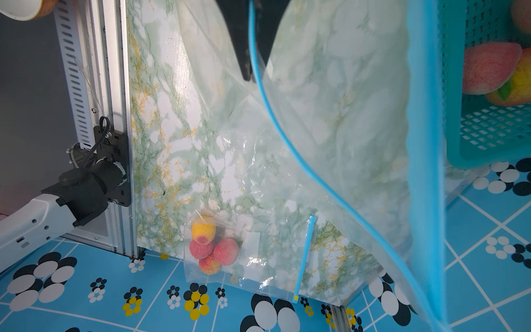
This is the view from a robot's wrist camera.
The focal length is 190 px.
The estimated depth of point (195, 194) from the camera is 47.6 centimetres.
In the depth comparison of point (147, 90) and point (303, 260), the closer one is point (147, 90).
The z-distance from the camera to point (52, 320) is 45.5 centimetres.
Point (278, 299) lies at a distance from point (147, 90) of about 70.5 centimetres.
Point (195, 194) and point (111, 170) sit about 18.6 centimetres from each other.
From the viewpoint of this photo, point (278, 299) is 66.1 centimetres away.
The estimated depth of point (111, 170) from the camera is 41.6 centimetres.
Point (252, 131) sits 38.4 centimetres from the camera.
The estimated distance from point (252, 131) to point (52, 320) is 65.5 centimetres.
